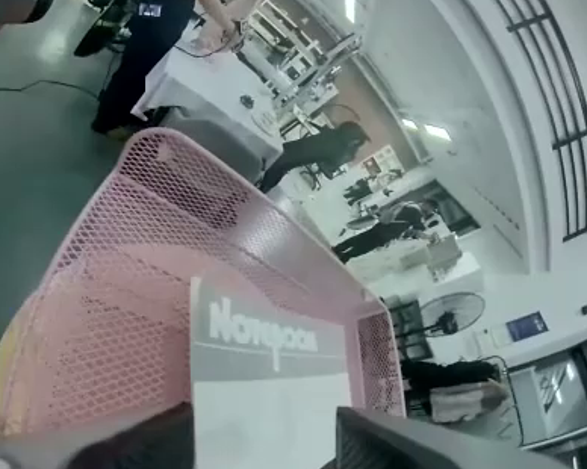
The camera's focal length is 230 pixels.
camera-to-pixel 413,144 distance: 486 cm
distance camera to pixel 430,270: 313 cm
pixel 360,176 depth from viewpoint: 537 cm
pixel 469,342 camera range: 218 cm
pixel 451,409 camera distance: 163 cm
